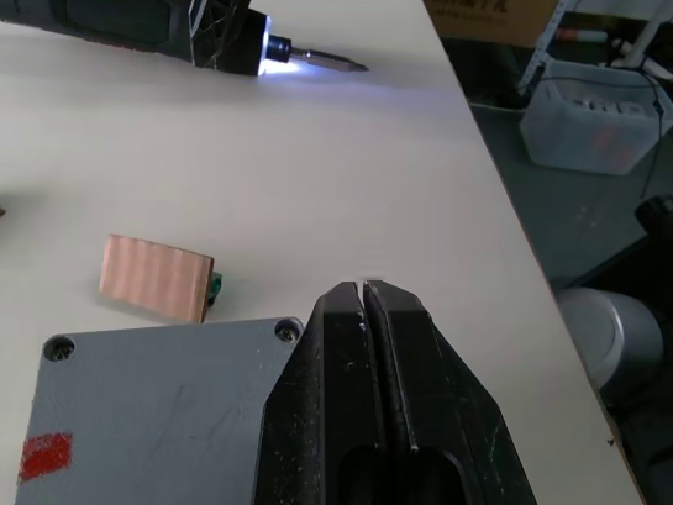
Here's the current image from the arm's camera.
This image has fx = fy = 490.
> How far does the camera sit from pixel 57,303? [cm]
Roughly 19.6 cm.
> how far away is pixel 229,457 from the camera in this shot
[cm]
Roughly 11.2 cm.
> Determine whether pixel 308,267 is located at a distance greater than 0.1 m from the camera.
Yes.
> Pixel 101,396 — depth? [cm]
Roughly 11.6 cm.
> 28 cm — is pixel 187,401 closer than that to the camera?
Yes.
